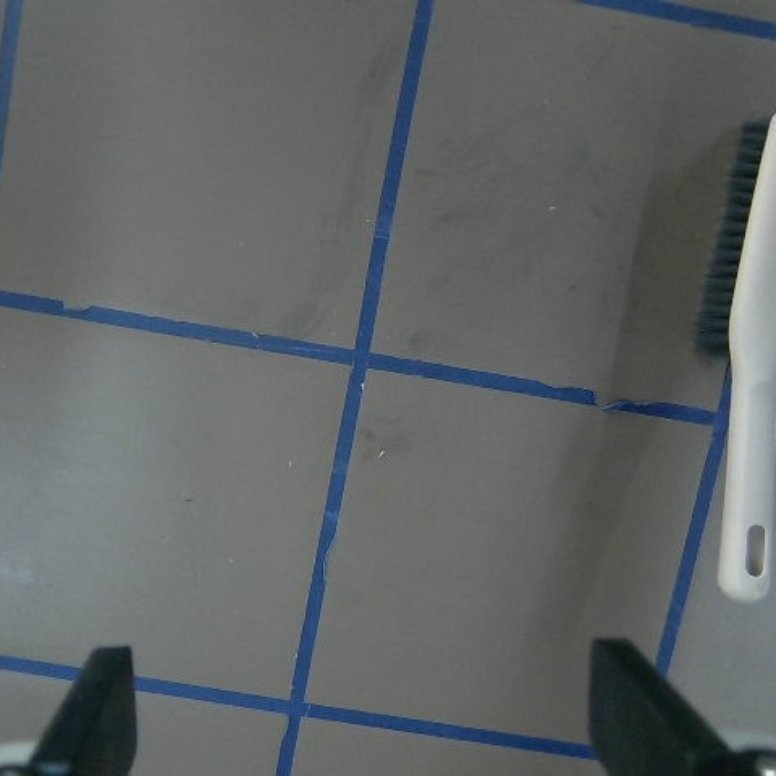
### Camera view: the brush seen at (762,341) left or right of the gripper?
right

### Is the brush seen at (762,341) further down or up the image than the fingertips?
up

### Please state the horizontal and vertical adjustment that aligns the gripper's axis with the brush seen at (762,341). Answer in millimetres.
242 right / 58 up

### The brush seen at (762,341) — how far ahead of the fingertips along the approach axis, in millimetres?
266

